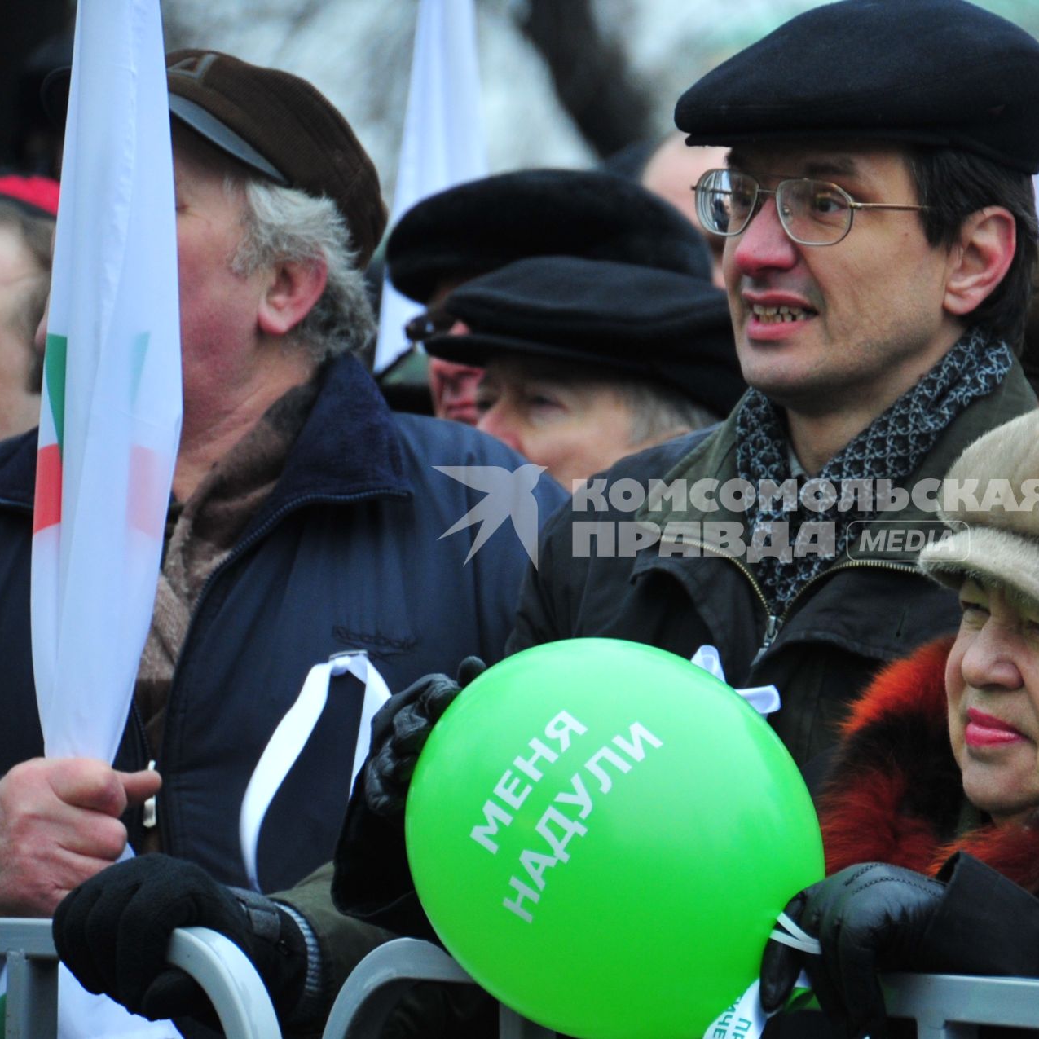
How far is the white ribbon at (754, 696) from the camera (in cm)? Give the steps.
Edges: (698, 648), (778, 709)
Physical span ≈ 14.9 cm
Apparent span = √((778 − 698)² + (709 − 648)²) = 101 px
Focal length ≈ 3900 px
Depth = focal length × physical span ÷ apparent span = 3900 × 14.9 ÷ 101 = 575.3 cm
